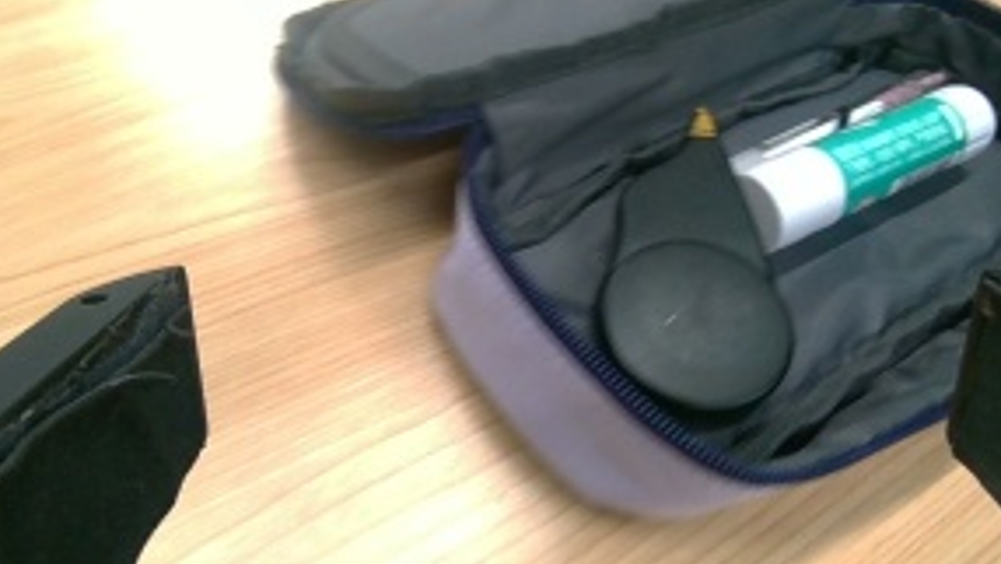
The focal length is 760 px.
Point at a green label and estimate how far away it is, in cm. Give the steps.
Location: (880, 152)
Edge pixels: (881, 116), (911, 179)
Apparent size = √((911 - 881)² + (179 - 116)²) = 70 px
Actual size ≈ 2.1 cm
Distance from the camera = focal length × actual size / apparent size = 760 × 2.1 / 70 = 22.8 cm
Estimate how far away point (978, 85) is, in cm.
26.5
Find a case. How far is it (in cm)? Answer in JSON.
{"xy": [561, 50], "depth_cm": 21.3}
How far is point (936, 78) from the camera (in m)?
0.270
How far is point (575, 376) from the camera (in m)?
0.163
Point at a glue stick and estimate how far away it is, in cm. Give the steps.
Location: (813, 183)
Edge pixels: (859, 129), (885, 194)
Apparent size = √((885 - 859)² + (194 - 129)²) = 70 px
Actual size ≈ 2.1 cm
Distance from the camera = focal length × actual size / apparent size = 760 × 2.1 / 70 = 22.8 cm
